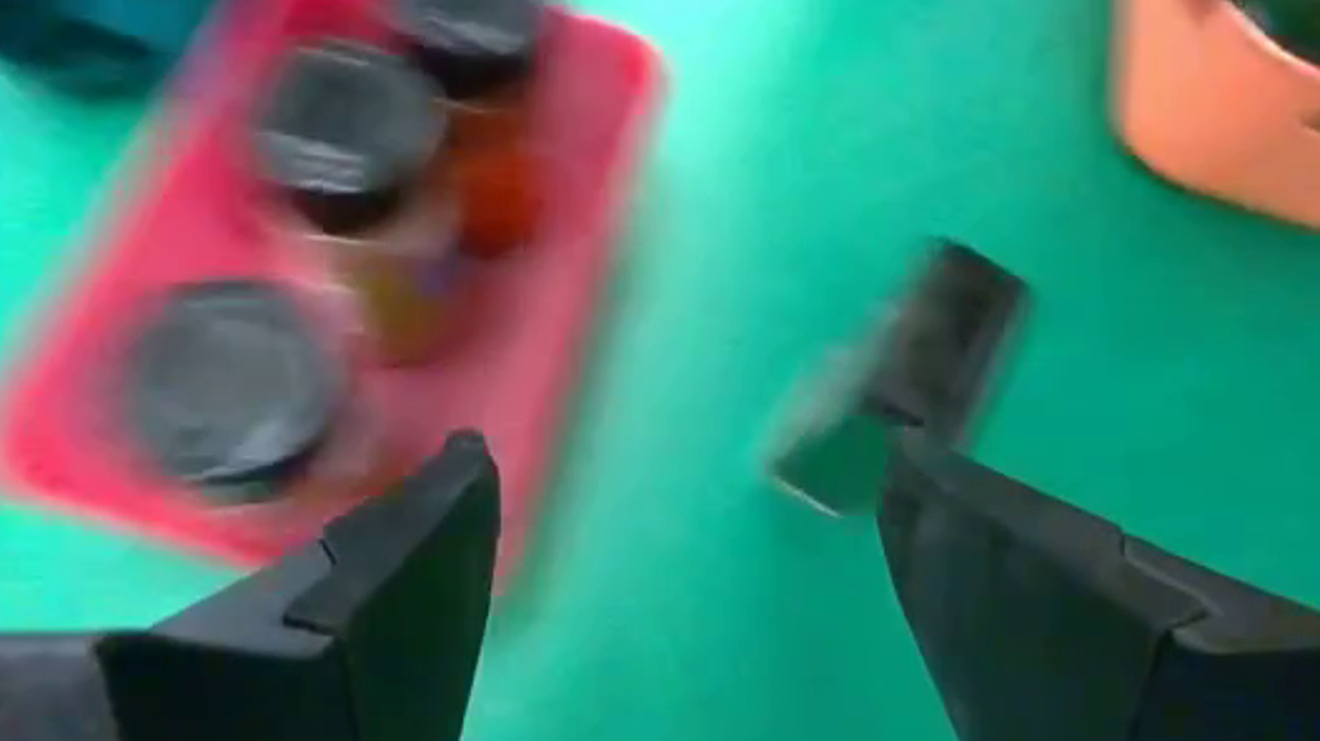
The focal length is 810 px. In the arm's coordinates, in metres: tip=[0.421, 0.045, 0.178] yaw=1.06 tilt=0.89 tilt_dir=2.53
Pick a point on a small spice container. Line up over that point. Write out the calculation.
Small spice container: at (356, 121)
Going straight down, the gripper lands at: (583, 659)
Offset right in the picture ≈ -0.064 m
Offset up in the picture ≈ 0.096 m
Picture right, in the arm's axes = (cos(yaw), sin(yaw)) = (cos(1.06), sin(1.06)) = (0.489, 0.872)
Picture up, in the arm's axes = (-sin(yaw), cos(yaw)) = (-0.872, 0.489)
Move = offset right * picture right + offset up * picture up = -0.064 * (0.489, 0.872) + 0.096 * (-0.872, 0.489) = (-0.115, -0.009) m
Target = tip + move = (0.421, 0.045) + (-0.115, -0.009) = (0.306, 0.036) m
Distance to move = sqrt((-0.115)^2 + (-0.009)^2) = 0.115 m
Lined up before the move (within 0.02 m)? 0.115 >= 0.02, so no
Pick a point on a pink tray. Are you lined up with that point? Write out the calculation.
Pink tray: at (189, 236)
Going straight down, the gripper lands at: (583, 659)
Offset right in the picture ≈ -0.125 m
Offset up in the picture ≈ 0.107 m
Picture right, in the arm's axes = (cos(yaw), sin(yaw)) = (cos(1.06), sin(1.06)) = (0.489, 0.872)
Picture up, in the arm's axes = (-sin(yaw), cos(yaw)) = (-0.872, 0.489)
Move = offset right * picture right + offset up * picture up = -0.125 * (0.489, 0.872) + 0.107 * (-0.872, 0.489) = (-0.154, -0.057) m
Target = tip + move = (0.421, 0.045) + (-0.154, -0.057) = (0.267, -0.012) m
Distance to move = sqrt((-0.154)^2 + (-0.057)^2) = 0.164 m
Lined up (within 0.02 m)? 0.164 >= 0.02, so no
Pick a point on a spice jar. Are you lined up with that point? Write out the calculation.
Spice jar: at (244, 411)
Going straight down, the gripper lands at: (583, 659)
Offset right in the picture ≈ -0.076 m
Offset up in the picture ≈ 0.027 m
Picture right, in the arm's axes = (cos(yaw), sin(yaw)) = (cos(1.06), sin(1.06)) = (0.489, 0.872)
Picture up, in the arm's axes = (-sin(yaw), cos(yaw)) = (-0.872, 0.489)
Move = offset right * picture right + offset up * picture up = -0.076 * (0.489, 0.872) + 0.027 * (-0.872, 0.489) = (-0.061, -0.053) m
Target = tip + move = (0.421, 0.045) + (-0.061, -0.053) = (0.360, -0.008) m
Distance to move = sqrt((-0.061)^2 + (-0.053)^2) = 0.081 m
Lined up (within 0.02 m)? 0.081 >= 0.02, so no
